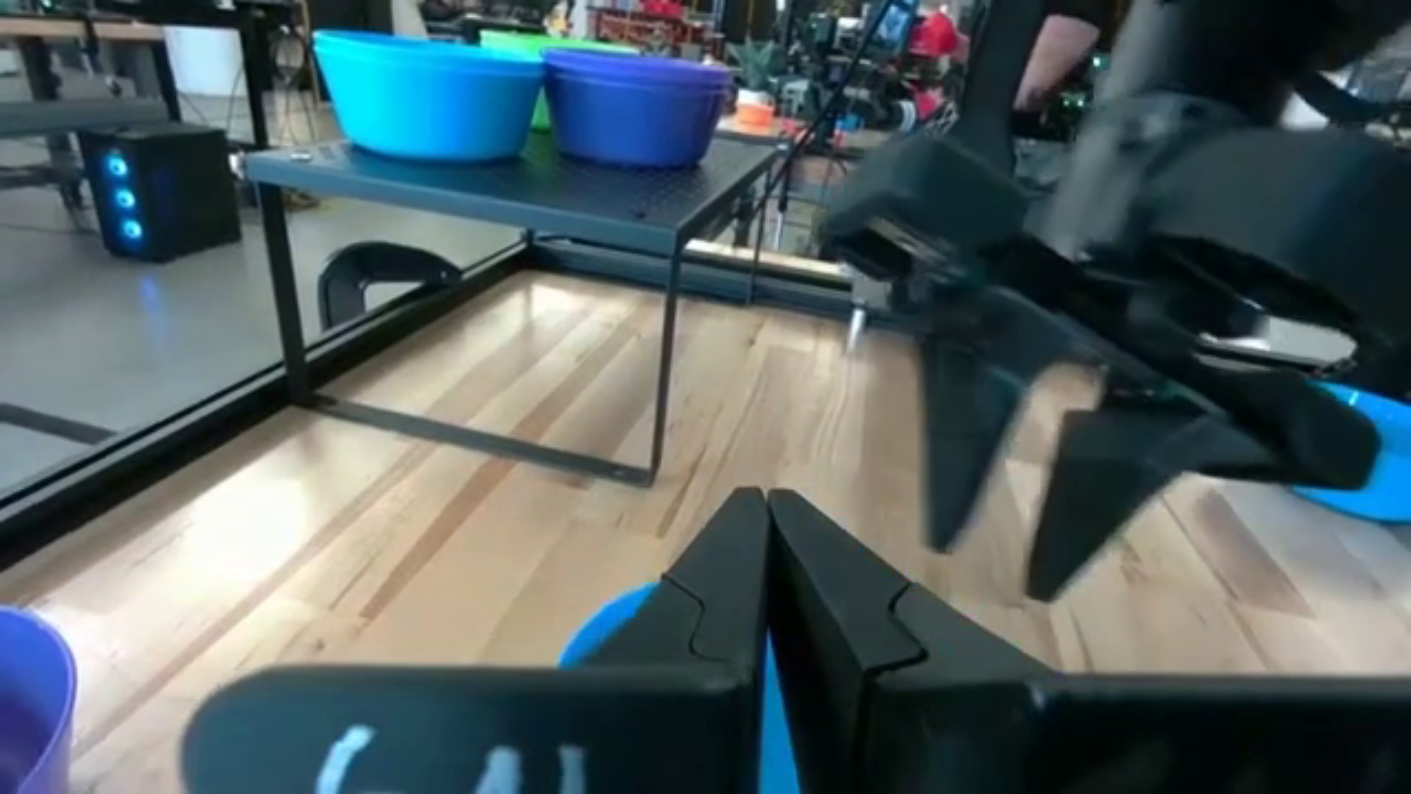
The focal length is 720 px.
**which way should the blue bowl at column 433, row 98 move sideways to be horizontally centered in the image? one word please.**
right

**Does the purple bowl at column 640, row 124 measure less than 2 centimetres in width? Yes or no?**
no

